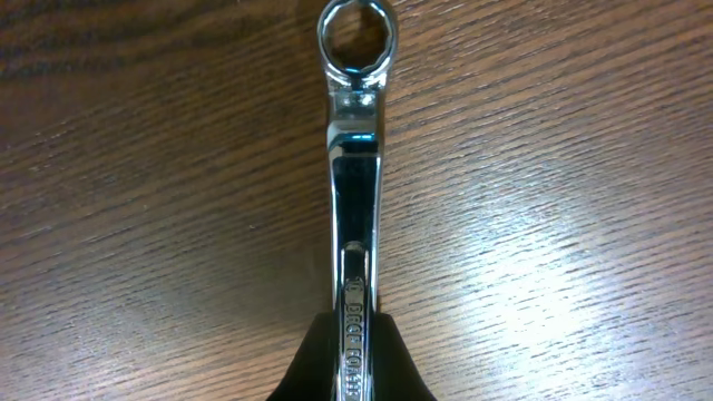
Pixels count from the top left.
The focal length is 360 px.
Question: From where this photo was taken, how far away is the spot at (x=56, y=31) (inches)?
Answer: It's about 3 inches away.

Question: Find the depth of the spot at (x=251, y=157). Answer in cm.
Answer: The depth is 8 centimeters.

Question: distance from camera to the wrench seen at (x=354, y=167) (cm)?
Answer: Roughly 8 centimeters from the viewpoint.

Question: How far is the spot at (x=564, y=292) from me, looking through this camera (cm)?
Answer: 10 centimeters from the camera.

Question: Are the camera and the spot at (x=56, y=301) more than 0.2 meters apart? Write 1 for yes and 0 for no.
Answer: 0

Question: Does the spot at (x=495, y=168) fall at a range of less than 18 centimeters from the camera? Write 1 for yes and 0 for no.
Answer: 1

